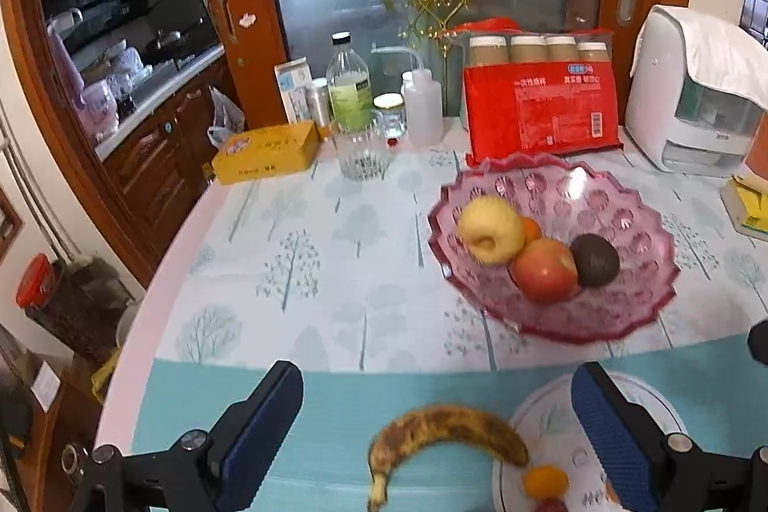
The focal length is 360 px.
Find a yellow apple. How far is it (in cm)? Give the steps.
Location: (489, 229)
Endpoints: (466, 205), (516, 256)
Size in pixels = sqrt((516 - 466)**2 + (256 - 205)**2) = 71 px
Actual size ~ 7.3 cm
Depth = focal length * actual size / size in pixels = 360 * 7.3 / 71 = 37.0 cm
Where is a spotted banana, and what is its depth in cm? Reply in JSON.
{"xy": [446, 434], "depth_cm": 27.7}
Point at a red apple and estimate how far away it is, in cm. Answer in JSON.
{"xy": [543, 268], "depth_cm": 34.0}
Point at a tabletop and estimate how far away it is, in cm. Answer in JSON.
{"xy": [328, 281], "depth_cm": 41.7}
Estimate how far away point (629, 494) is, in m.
0.065
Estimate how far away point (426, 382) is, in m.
0.334
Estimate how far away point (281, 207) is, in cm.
51.3
